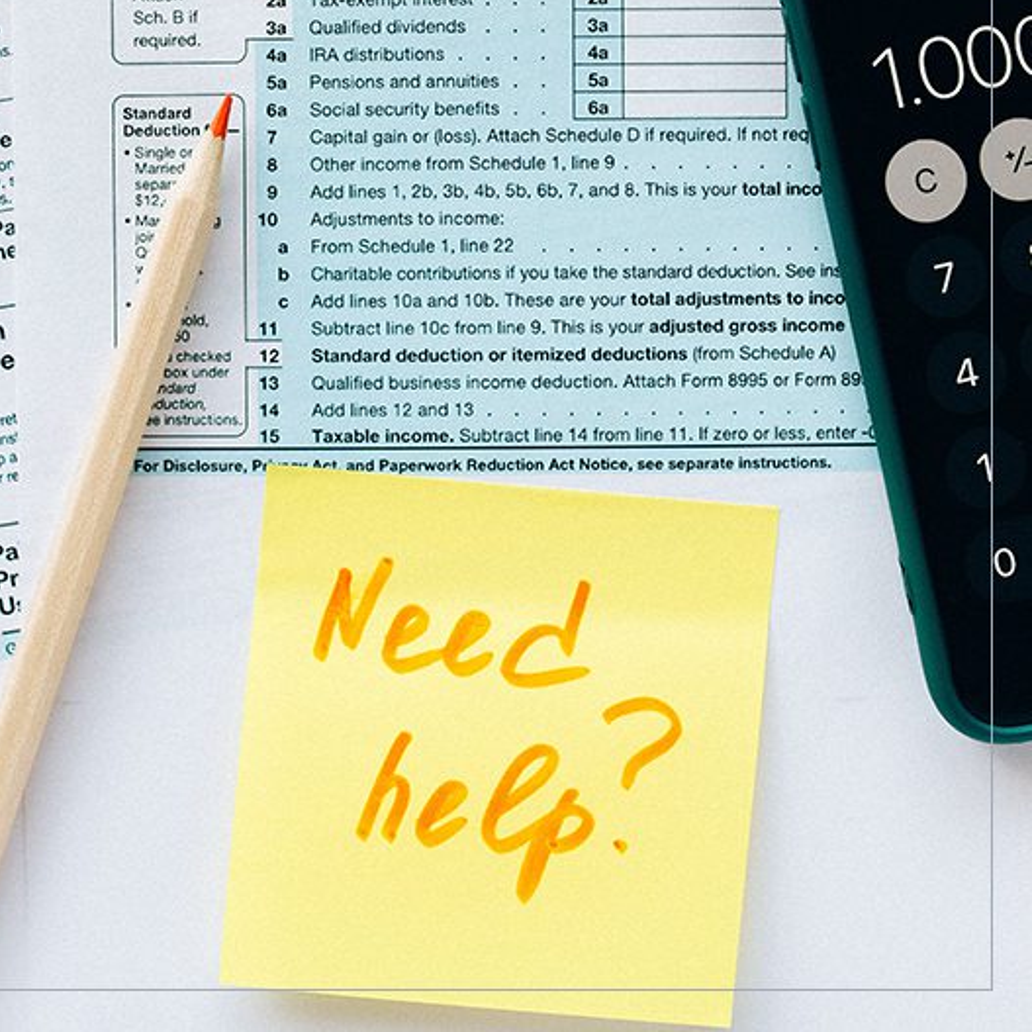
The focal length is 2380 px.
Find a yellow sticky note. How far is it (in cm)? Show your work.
Pixel: (500, 747)
Edges: (418, 997), (578, 496)
Span in pixels = √((578 − 418)² + (997 − 496)²) = 526 px
True span ≈ 7.8 cm
Distance from the camera = focal length × true span / span in pixels = 2380 × 7.8 / 526 = 35.3 cm
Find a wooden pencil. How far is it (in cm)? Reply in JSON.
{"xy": [59, 596], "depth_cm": 35.1}
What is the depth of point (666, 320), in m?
0.356
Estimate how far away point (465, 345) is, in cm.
35.6
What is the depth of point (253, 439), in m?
0.356
